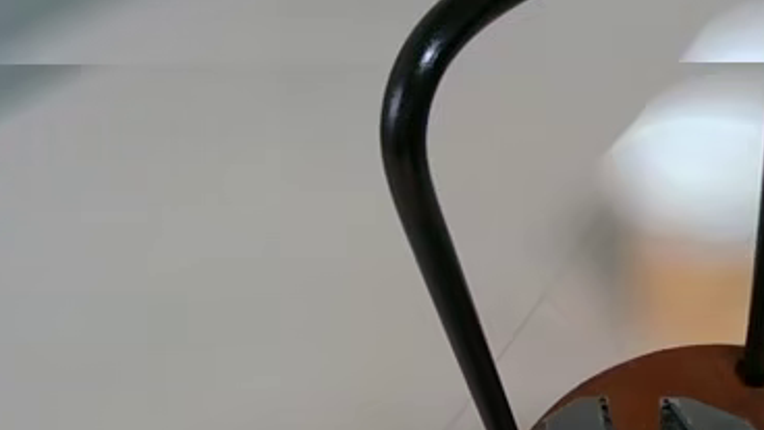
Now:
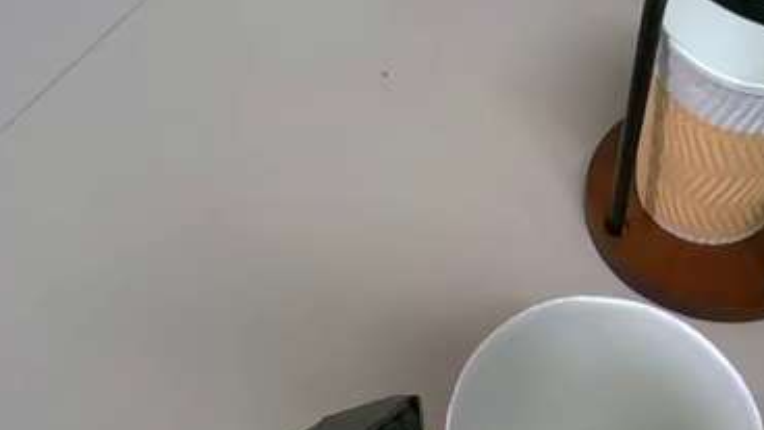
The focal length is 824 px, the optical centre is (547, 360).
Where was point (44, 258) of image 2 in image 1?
out of view
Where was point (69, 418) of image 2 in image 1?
out of view
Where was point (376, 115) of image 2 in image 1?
out of view
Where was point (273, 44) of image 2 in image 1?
out of view
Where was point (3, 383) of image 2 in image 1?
out of view
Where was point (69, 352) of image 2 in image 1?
out of view
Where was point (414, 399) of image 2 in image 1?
on the gripper
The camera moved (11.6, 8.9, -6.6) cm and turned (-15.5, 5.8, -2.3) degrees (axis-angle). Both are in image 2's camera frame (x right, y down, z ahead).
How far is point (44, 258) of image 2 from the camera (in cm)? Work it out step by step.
Same point in image 1: out of view, so can't triangulate
Depth ≈ 31.0 cm
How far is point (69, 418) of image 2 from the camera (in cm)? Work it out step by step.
Same point in image 1: out of view, so can't triangulate
Depth ≈ 28.1 cm
